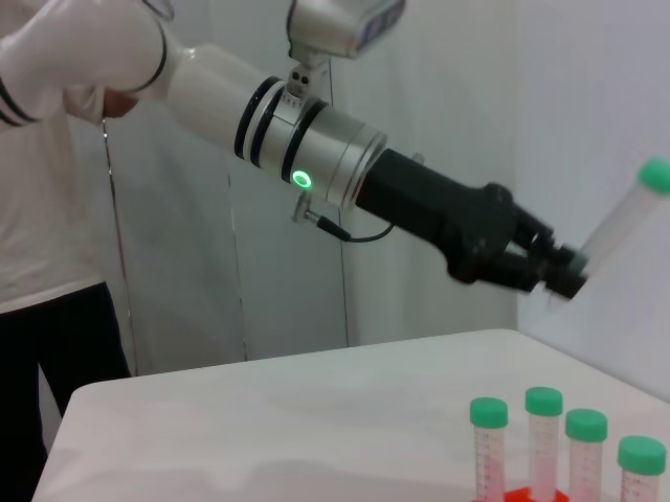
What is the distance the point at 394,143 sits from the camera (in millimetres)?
1549

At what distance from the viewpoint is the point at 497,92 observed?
1053mm

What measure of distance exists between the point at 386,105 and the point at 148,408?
42.31 inches

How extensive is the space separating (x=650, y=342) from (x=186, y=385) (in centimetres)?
53.5

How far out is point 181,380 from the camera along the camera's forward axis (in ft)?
2.576

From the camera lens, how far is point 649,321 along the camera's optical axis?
704 mm

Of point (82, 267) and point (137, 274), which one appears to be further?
point (137, 274)

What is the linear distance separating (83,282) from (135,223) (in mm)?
897

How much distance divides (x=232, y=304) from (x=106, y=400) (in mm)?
1453

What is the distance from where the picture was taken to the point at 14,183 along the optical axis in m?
1.127

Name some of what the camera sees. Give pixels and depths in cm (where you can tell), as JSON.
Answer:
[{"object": "racked tubes", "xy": [544, 429], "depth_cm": 38.9}, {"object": "test tube", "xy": [620, 226]}]

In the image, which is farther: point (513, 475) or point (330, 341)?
point (330, 341)

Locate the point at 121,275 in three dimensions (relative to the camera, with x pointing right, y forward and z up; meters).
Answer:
(-0.742, 2.151, -0.078)

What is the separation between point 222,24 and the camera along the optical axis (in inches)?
79.14

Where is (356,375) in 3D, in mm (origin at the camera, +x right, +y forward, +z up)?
(18, 785, -153)

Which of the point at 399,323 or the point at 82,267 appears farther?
the point at 399,323

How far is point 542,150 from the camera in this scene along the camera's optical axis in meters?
0.867

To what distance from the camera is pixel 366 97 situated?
67.89 inches
